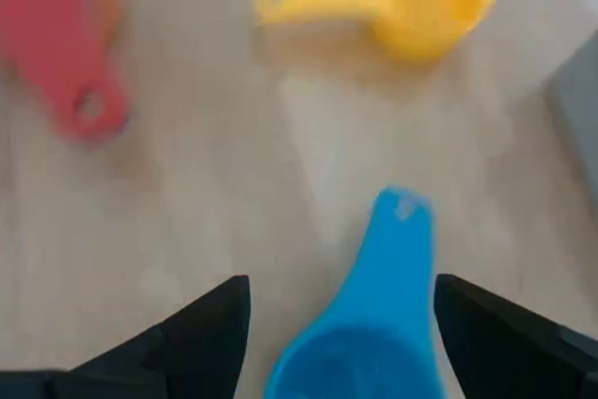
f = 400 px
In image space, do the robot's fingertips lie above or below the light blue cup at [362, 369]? above
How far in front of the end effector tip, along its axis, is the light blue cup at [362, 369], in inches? 1.5in
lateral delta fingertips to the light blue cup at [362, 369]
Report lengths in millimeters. 15mm to the right
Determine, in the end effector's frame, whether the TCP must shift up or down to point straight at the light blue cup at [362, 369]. down
